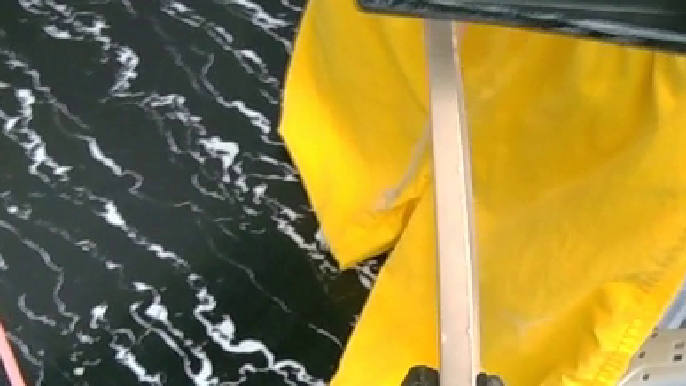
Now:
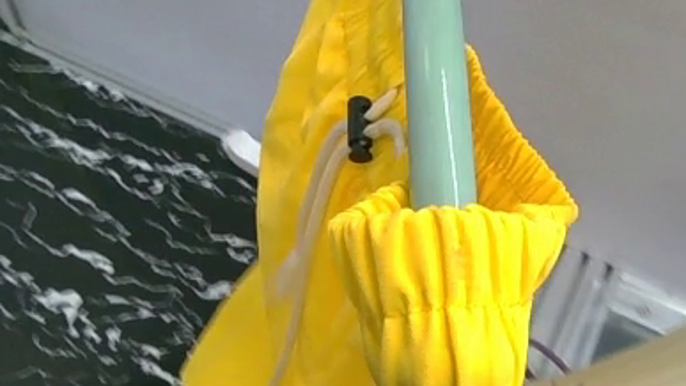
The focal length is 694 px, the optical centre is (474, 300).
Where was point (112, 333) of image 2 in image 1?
[258, 188]
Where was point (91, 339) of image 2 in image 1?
[239, 188]
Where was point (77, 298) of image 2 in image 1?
[234, 148]
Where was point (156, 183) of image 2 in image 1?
hidden
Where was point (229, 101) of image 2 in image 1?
out of view
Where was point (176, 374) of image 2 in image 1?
[306, 239]
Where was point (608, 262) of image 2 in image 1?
out of view
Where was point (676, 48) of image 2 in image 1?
out of view
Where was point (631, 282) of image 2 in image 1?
out of view
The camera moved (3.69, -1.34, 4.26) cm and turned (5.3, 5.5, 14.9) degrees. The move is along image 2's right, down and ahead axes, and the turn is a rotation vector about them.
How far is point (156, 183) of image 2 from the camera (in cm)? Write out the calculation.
Same point in image 1: hidden, so can't triangulate
Depth by eye ≈ 74.0 cm
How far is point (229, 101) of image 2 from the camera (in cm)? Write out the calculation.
Same point in image 1: out of view, so can't triangulate
Depth by eye ≈ 81.6 cm
